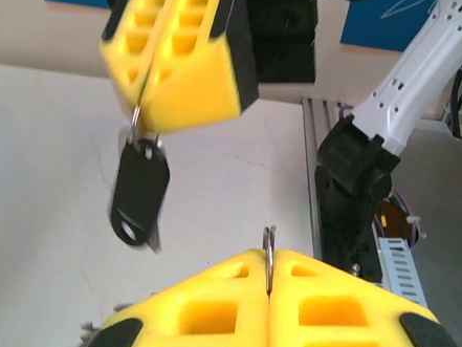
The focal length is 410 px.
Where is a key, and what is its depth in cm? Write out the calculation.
Pixel: (138, 194)
Endpoints: (115, 186), (163, 196)
Size in the image = sqrt((163 - 115)**2 + (196 - 186)**2) = 49 px
Actual size ~ 1.7 cm
Depth = focal length * actual size / size in the image = 410 * 1.7 / 49 = 14.2 cm
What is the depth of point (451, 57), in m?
0.44
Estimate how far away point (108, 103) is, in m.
0.72
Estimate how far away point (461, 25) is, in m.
0.42
